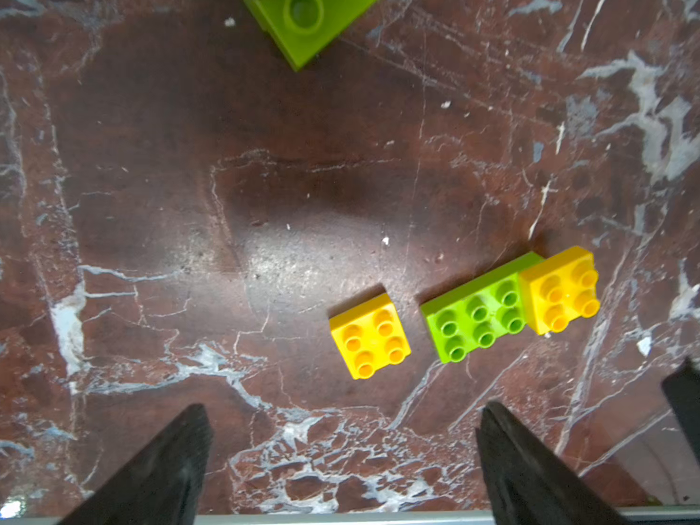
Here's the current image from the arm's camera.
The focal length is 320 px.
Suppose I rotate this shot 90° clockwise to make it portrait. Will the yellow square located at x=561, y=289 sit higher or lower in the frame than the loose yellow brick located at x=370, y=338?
lower
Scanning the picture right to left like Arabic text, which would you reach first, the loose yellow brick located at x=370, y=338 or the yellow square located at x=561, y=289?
the yellow square
